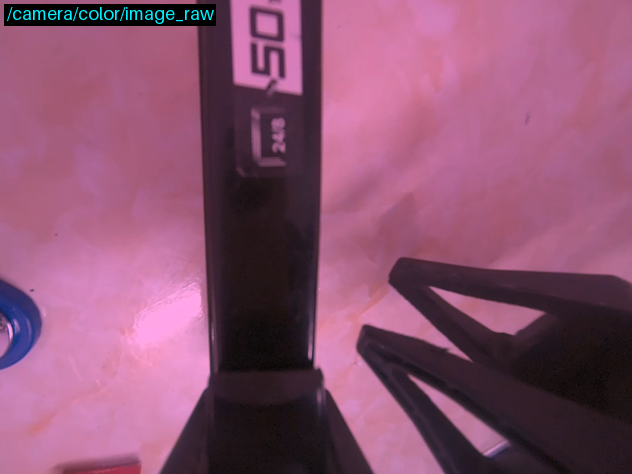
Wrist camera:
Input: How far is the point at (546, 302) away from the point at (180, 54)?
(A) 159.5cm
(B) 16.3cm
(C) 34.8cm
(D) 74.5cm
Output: B
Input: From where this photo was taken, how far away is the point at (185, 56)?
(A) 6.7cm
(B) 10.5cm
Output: B
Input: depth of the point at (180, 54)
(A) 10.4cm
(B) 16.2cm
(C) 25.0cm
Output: A
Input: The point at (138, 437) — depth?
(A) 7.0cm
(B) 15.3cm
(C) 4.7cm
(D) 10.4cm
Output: B
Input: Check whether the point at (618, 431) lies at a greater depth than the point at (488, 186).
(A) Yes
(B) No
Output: B
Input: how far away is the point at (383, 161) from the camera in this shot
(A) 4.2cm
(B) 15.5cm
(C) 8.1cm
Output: B
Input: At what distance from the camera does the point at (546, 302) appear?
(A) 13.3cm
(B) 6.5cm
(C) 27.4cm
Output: A
